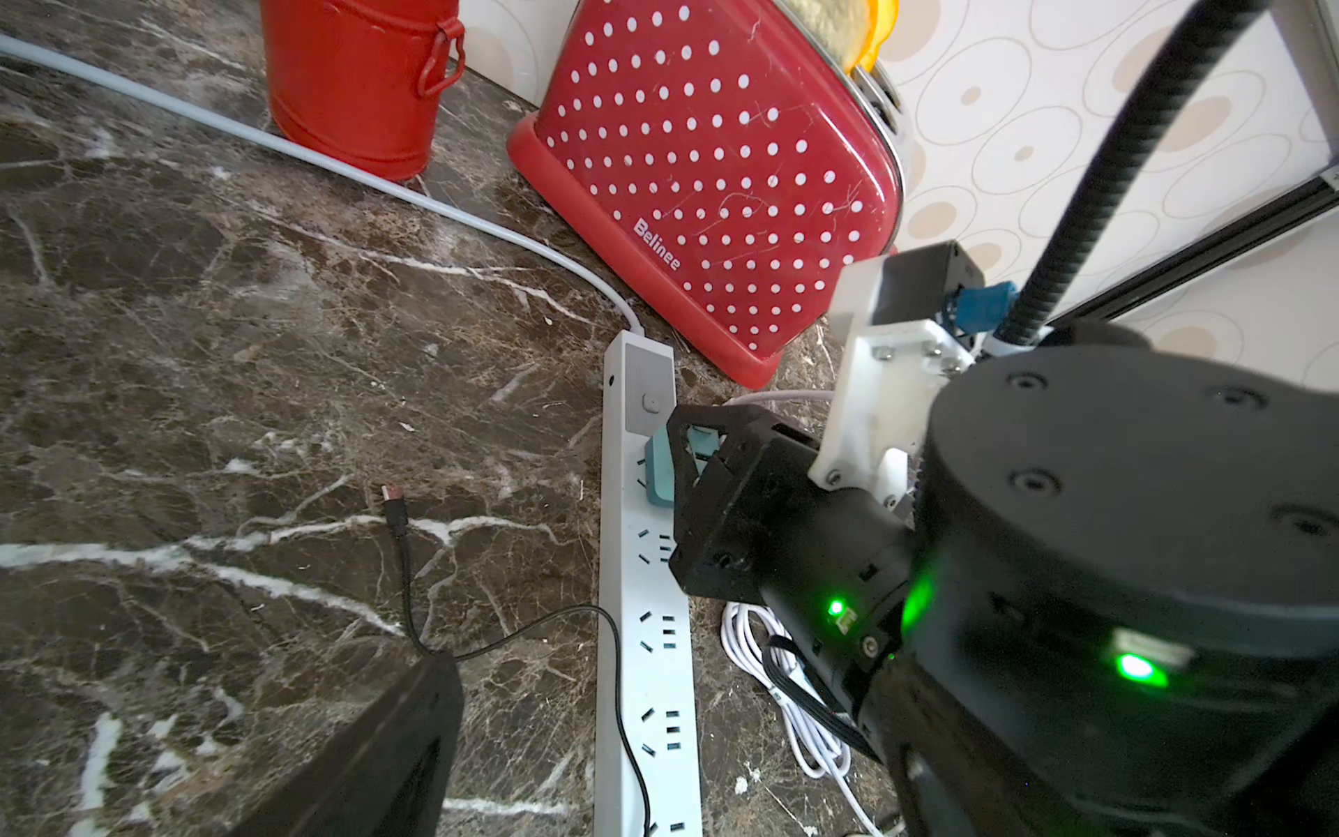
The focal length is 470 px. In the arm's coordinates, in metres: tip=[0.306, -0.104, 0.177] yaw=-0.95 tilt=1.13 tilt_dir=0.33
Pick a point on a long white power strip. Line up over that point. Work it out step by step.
Long white power strip: pixel (644, 597)
Spot straight below the gripper: (472, 716)
Offset right in the image ≈ 0.072 m
Offset up in the image ≈ 0.052 m
Image right, in the arm's axes = (cos(yaw), sin(yaw)) = (cos(-0.95), sin(-0.95)) = (0.582, -0.813)
Image up, in the arm's axes = (-sin(yaw), cos(yaw)) = (0.813, 0.582)
Move = offset right · image right + offset up · image up = 0.072 · (0.582, -0.813) + 0.052 · (0.813, 0.582) = (0.084, -0.028) m
Target = tip + move = (0.306, -0.104) + (0.084, -0.028) = (0.390, -0.132) m
Distance to move = √(0.084² + (-0.028)²) = 0.089 m
Already lined up (within 0.02 m)? 0.089 ≥ 0.02, so no
